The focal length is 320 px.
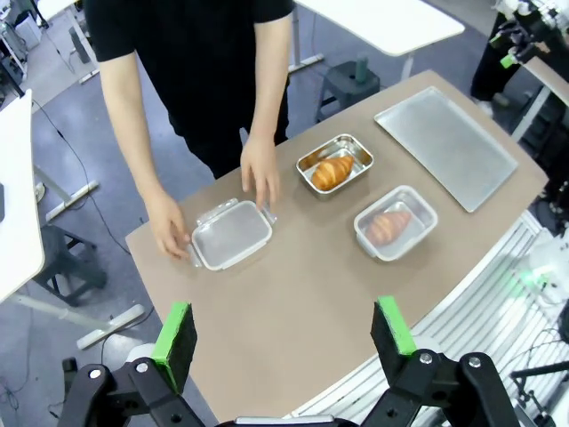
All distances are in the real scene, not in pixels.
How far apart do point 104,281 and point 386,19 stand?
2065 millimetres

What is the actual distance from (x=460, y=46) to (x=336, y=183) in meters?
2.80

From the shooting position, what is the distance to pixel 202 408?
4.560 ft

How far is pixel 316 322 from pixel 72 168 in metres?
2.31

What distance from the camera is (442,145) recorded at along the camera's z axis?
34.76 inches

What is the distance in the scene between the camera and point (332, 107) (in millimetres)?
2116

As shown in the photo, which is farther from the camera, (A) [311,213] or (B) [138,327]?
(B) [138,327]

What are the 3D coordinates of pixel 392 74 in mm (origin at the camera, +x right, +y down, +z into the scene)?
(863, -1149, 2305)

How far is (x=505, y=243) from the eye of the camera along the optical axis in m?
0.87

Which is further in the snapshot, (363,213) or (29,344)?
(29,344)

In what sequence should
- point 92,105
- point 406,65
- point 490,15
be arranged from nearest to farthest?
point 406,65 < point 92,105 < point 490,15

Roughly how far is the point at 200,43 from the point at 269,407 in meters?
0.82

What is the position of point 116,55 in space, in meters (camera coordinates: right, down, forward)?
(-0.353, -0.341, 0.553)

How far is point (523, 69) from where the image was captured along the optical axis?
241.0 centimetres

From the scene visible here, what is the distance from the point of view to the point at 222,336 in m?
0.68

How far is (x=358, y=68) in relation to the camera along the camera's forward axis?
1600 mm

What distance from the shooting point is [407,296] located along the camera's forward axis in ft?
2.29

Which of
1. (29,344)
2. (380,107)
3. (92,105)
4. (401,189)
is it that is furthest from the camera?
(92,105)

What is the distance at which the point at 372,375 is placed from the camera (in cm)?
74.8

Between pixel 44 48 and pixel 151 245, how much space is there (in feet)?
15.76

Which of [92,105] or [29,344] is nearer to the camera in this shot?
[29,344]

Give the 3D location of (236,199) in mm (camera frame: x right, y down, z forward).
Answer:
(-125, -48, 828)

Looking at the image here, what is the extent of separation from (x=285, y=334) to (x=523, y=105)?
9.357 feet
